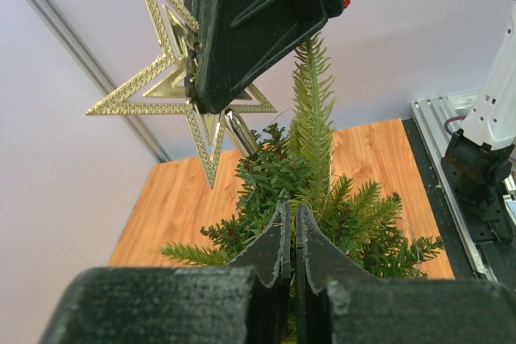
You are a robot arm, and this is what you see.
The TCP must translate sideways to align with the gold star, by 6.2 centimeters to the left.
Along where the gripper points, the separation between its tips and the gold star is 0.5 centimeters.
